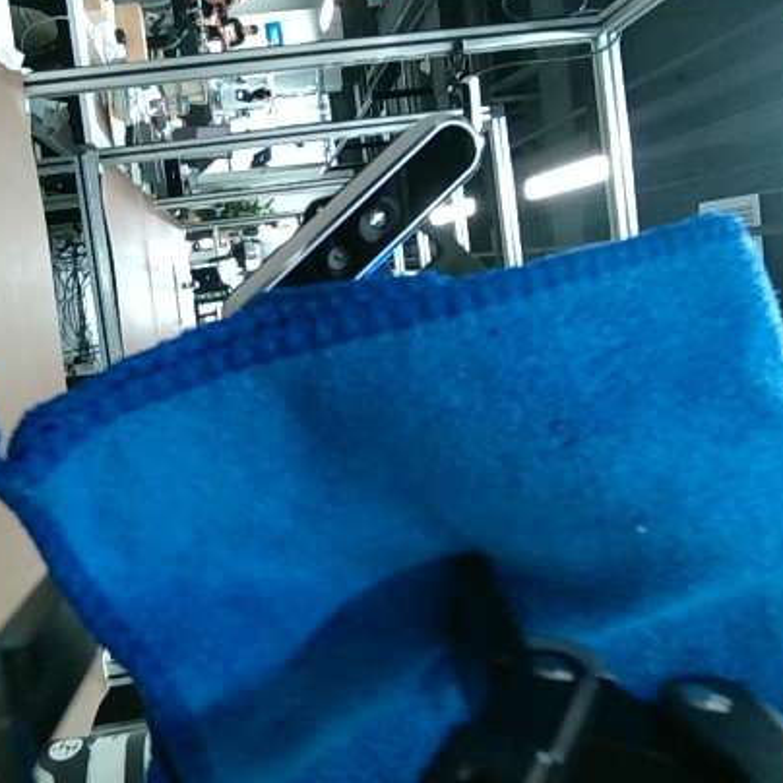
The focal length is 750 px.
(1) For the fingers to point straight at the towel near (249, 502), how much horizontal and vertical travel is needed in centimeters?
Solution: left by 0.1 cm and up by 3.7 cm
